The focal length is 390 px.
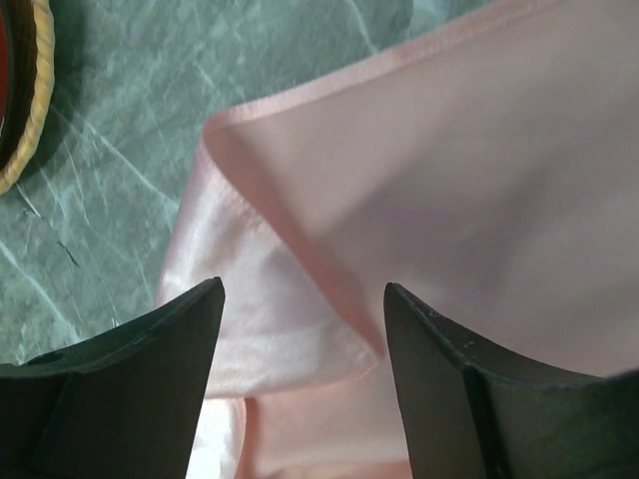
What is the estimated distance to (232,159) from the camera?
0.625 feet

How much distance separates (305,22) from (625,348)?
18.8 centimetres

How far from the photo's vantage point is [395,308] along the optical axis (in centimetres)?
12.5

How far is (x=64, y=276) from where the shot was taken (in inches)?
9.34

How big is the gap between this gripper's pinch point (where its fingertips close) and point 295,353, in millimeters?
53

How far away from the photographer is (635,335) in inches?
5.83

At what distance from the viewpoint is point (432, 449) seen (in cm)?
8.4

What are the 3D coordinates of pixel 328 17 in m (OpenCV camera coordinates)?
(0.005, -0.098, 0.169)

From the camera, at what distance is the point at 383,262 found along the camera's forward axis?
0.574 ft

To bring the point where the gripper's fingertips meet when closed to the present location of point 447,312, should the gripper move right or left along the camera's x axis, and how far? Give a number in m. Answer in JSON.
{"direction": "right", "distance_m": 0.062}

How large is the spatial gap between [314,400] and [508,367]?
5.57 inches

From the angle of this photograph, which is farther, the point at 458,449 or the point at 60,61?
the point at 60,61

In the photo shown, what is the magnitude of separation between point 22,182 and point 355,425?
24.2cm

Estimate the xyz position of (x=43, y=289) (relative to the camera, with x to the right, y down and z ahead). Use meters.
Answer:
(-0.173, 0.030, 0.244)

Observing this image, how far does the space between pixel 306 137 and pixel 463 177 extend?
0.071 m

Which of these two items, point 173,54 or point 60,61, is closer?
point 173,54

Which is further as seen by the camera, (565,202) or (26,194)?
(26,194)

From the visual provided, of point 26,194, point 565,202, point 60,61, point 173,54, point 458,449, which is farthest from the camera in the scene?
point 26,194

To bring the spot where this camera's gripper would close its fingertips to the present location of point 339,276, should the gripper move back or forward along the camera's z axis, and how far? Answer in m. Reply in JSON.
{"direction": "forward", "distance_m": 0.033}

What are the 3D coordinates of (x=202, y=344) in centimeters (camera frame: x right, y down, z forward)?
(-3.6, 3.2, 12.1)

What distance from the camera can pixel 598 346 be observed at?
15.2cm

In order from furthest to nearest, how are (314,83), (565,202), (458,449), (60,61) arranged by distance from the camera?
(60,61)
(314,83)
(565,202)
(458,449)

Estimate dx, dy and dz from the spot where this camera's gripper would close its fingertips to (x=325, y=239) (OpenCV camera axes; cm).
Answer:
(1.0, -1.9, 3.3)

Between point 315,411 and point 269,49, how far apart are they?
0.176m

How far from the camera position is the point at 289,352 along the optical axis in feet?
0.616

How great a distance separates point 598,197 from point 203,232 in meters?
0.161

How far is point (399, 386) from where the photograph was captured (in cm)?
11.9
